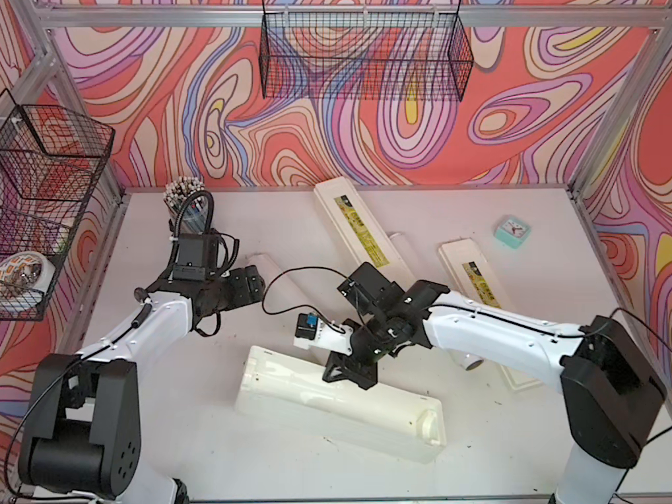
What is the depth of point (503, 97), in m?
1.083
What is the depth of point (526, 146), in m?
1.178
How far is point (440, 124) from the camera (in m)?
1.137
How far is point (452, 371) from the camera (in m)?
0.932
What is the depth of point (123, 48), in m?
0.973
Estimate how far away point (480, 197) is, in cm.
123.1
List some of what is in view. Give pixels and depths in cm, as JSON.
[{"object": "patterned bowl in basket", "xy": [33, 270], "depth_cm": 74.0}, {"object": "small teal box", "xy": [511, 232], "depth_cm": 111.2}]
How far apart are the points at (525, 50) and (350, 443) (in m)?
0.842
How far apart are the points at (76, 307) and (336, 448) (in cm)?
64.9
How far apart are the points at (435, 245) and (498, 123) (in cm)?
33.0
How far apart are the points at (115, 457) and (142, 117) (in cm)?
83.7
